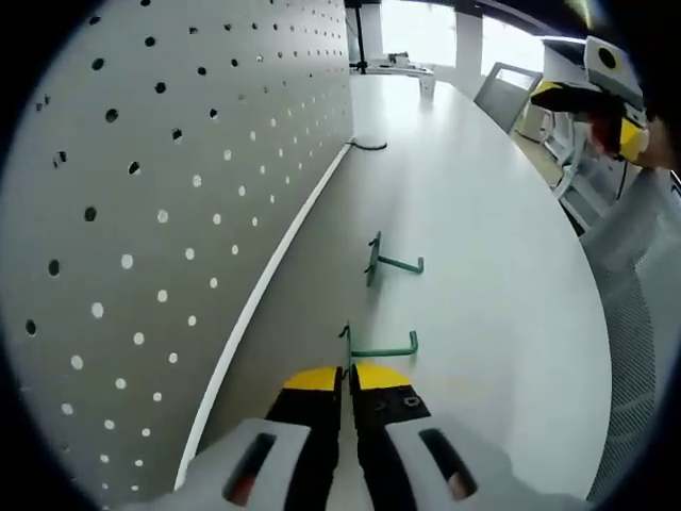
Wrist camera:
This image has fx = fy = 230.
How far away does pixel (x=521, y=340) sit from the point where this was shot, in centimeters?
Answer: 12.2 centimeters
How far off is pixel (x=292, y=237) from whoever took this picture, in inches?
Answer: 7.8 inches
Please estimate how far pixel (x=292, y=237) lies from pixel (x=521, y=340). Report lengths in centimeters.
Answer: 21.2 centimeters
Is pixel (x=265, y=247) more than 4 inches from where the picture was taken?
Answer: yes
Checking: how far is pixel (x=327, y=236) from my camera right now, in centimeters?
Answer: 19.9 centimeters
